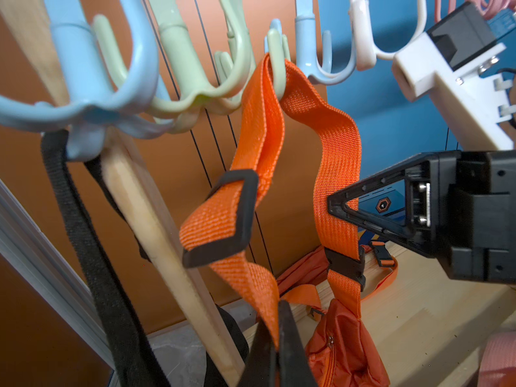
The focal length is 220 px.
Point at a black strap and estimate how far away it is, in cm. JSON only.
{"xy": [139, 371], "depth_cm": 13.0}
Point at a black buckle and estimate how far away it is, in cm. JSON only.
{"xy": [347, 266], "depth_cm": 19.8}
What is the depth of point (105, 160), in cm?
11.7
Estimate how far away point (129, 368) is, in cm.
12.9
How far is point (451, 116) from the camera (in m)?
0.155
